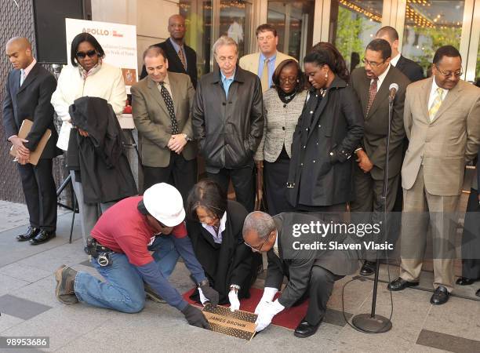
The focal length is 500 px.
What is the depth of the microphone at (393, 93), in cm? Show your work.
Opposite edges: (396, 83), (389, 101)
Real size parallel to the image plane ~ 11.3 cm
Apparent size = sqrt((396 - 389)**2 + (101 - 83)**2) = 19 px
Depth = focal length * real size / apparent size = 500 * 11.3 / 19 = 297.4 cm
